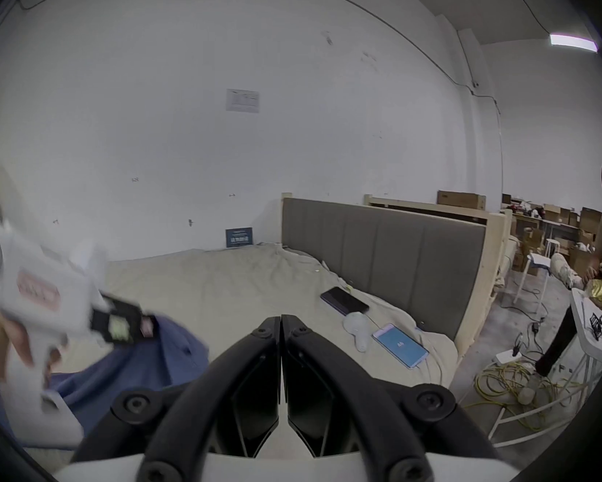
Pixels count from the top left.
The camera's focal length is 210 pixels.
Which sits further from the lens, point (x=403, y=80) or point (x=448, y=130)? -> point (x=448, y=130)
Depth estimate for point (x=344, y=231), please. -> ~76.5 cm
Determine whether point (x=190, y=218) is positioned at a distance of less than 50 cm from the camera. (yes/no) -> no
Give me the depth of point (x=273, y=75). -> ~114.1 cm
